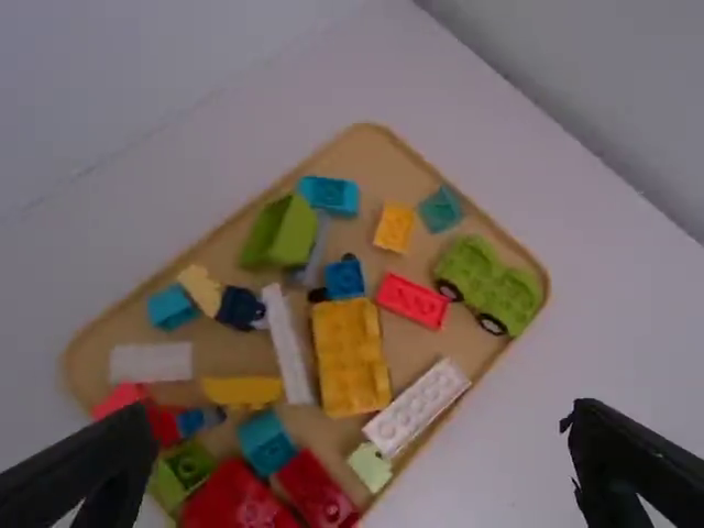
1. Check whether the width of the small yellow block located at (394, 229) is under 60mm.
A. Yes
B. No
A
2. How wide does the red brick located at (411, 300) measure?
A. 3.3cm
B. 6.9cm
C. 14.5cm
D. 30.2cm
A
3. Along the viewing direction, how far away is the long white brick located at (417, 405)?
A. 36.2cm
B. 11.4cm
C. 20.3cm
A
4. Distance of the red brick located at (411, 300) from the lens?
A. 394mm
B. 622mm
A
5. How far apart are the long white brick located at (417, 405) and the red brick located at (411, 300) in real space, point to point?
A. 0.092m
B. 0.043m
A
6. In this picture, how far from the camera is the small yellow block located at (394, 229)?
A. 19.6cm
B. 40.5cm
B
